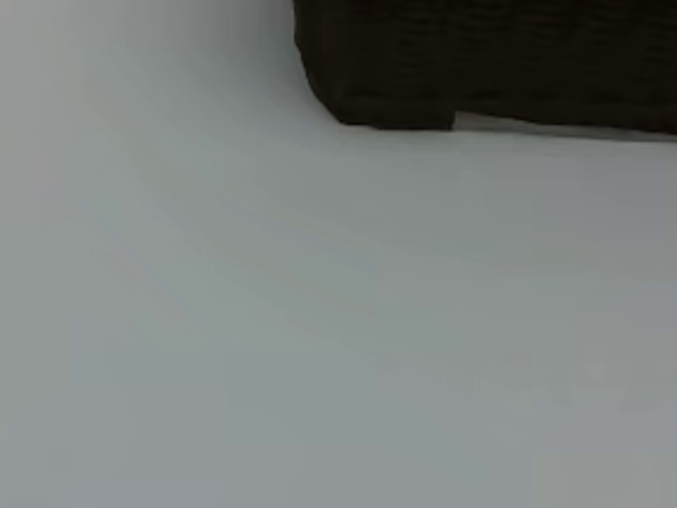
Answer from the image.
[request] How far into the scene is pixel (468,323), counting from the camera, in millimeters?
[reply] Maybe 487 mm.
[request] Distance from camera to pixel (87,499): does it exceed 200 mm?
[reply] yes
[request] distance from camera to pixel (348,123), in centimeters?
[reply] The camera is 54.6 cm from pixel (348,123).
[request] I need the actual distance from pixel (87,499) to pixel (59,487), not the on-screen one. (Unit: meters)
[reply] They're about 0.010 m apart.
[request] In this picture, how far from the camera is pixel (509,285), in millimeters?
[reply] I'd estimate 500 mm.
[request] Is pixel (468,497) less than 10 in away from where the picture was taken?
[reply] no
